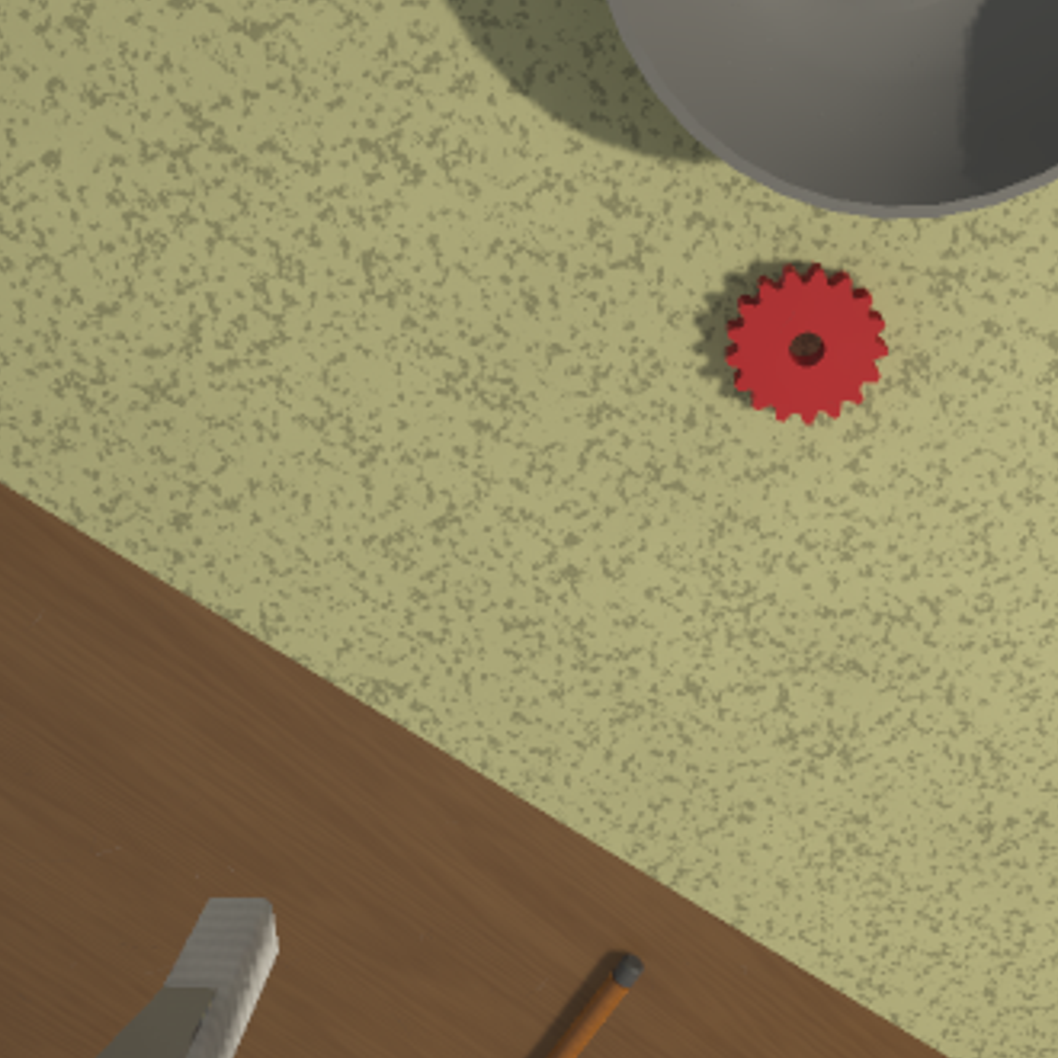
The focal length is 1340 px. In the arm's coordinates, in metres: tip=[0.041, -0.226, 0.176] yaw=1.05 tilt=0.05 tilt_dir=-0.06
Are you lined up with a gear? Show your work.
Gear: pixel (790, 319)
Spot straight below the gripper: (719, 262)
Gap right in the image ≈ 0.019 m
Gap up in the image ≈ -0.013 m
Image right, in the arm's axes = (cos(yaw), sin(yaw)) = (cos(1.05), sin(1.05)) = (0.498, 0.867)
Image up, in the arm's axes = (-sin(yaw), cos(yaw)) = (-0.867, 0.498)
Move = gap right * image right + gap up * image up = 0.019 * (0.498, 0.867) + (-0.013) * (-0.867, 0.498) = (0.021, 0.010) m
Target = tip + move = (0.041, -0.226) + (0.021, 0.010) = (0.062, -0.216) m
Length of the move = sqrt(0.021^2 + 0.010^2) = 0.023 m
Lined up (within 0.02 m)? 0.023 >= 0.02, so no
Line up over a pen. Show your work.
Pen: pixel (578, 1033)
Spot straight below the gripper: (719, 262)
Gap right in the image ≈ -0.048 m
Gap up in the image ≈ -0.273 m
Image right, in the arm's axes = (cos(yaw), sin(yaw)) = (cos(1.05), sin(1.05)) = (0.498, 0.867)
Image up, in the arm's axes = (-sin(yaw), cos(yaw)) = (-0.867, 0.498)
Move = gap right * image right + gap up * image up = -0.048 * (0.498, 0.867) + (-0.273) * (-0.867, 0.498) = (0.213, -0.178) m
Target = tip + move = (0.041, -0.226) + (0.213, -0.178) = (0.254, -0.404) m
Length of the move = sqrt(0.213^2 + (-0.178)^2) = 0.278 m
Already lined up (within 0.02 m)? 0.278 >= 0.02, so no
